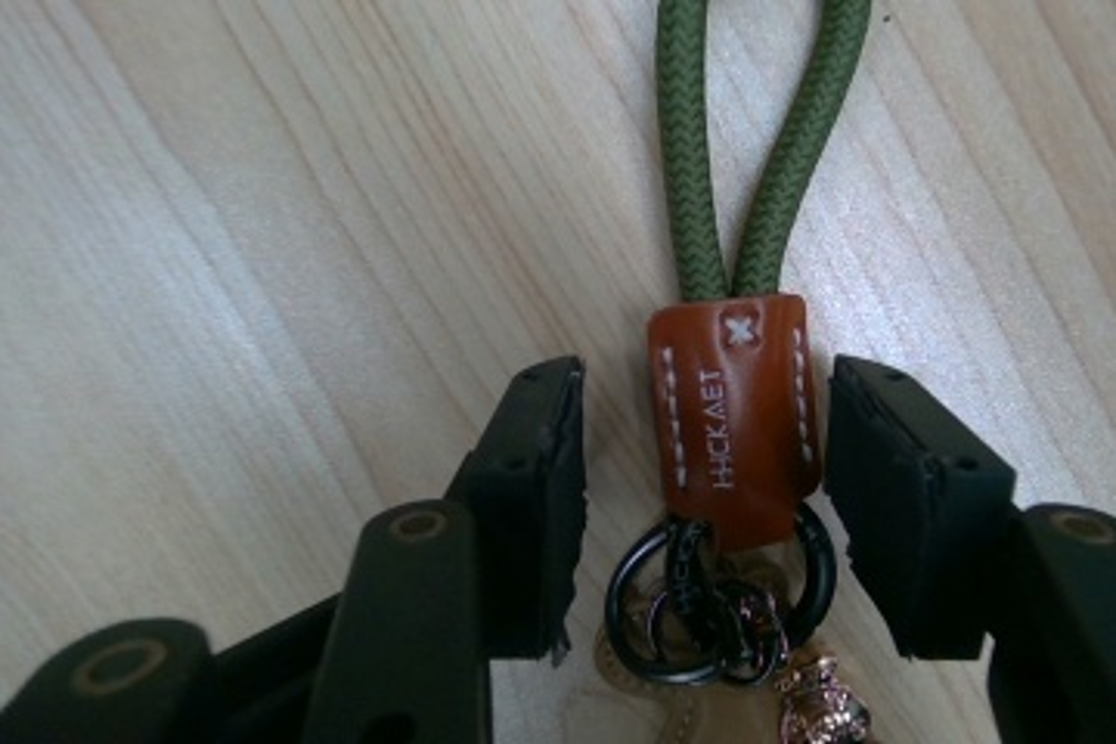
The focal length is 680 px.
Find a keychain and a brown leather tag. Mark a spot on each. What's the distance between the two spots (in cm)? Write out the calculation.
Keychain: at (702, 624), depth ≈ 10.5 cm
Brown leather tag: at (726, 348), depth ≈ 9.9 cm
Gap in the image plane ≈ 4.3 cm
Depth gap = 10.5 - 9.9 = 0.6 cm
Total distance = √(gap in the image plane² + depth gap²) = √(4.3² + 0.6²) = 4.3 cm
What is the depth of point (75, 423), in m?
0.114
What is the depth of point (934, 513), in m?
0.068
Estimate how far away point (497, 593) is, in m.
0.072
